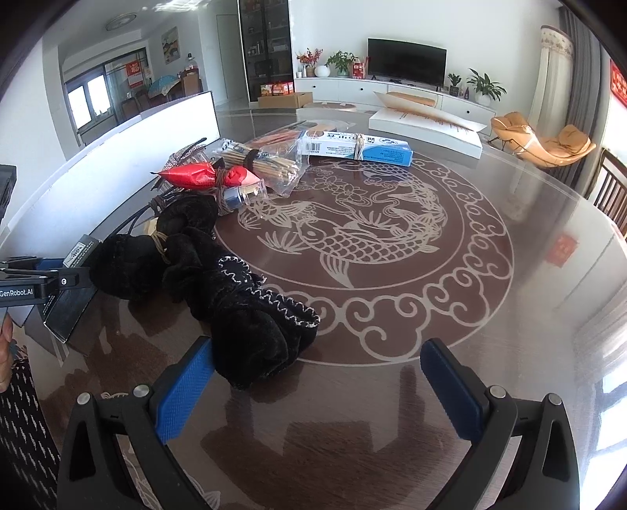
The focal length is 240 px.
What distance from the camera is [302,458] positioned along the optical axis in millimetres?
89

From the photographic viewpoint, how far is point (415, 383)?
0.364 ft

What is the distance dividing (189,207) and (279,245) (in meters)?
0.076

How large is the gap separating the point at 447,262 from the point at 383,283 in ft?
0.187

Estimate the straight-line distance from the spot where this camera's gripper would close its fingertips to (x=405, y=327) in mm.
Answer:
51

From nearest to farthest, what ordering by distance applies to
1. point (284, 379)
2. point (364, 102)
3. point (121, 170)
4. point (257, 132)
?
1. point (284, 379)
2. point (121, 170)
3. point (257, 132)
4. point (364, 102)

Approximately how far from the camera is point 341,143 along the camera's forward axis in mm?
256

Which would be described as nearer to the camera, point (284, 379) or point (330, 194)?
point (284, 379)

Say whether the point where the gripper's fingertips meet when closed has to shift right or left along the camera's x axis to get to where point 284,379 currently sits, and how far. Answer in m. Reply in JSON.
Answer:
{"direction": "left", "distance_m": 0.019}

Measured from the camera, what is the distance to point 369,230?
0.189m

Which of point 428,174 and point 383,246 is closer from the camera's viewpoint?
point 383,246

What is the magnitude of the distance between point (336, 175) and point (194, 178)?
14.9 cm

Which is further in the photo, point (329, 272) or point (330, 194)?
point (330, 194)

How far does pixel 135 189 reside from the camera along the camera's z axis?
0.274m

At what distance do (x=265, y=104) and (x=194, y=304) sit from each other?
3.306 m

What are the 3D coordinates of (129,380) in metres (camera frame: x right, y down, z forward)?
(-0.124, 0.074, 0.110)

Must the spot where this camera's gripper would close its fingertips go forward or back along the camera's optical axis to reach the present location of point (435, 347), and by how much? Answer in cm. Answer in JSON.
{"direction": "back", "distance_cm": 3.5}

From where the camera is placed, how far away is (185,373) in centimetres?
7.6

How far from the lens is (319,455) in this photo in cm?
9.0

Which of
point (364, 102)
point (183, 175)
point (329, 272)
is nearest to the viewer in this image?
point (329, 272)

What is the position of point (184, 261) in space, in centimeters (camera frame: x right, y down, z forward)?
(-7.6, -0.4, 12.3)

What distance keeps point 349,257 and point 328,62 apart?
326.9cm

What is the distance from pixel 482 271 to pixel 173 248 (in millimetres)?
218

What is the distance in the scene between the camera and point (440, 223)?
193mm

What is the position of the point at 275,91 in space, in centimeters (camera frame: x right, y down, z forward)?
(-54.6, -226.7, 243.9)

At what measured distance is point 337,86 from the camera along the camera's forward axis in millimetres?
2302

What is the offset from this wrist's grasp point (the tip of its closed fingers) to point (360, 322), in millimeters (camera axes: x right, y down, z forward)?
(24, -5, 8)
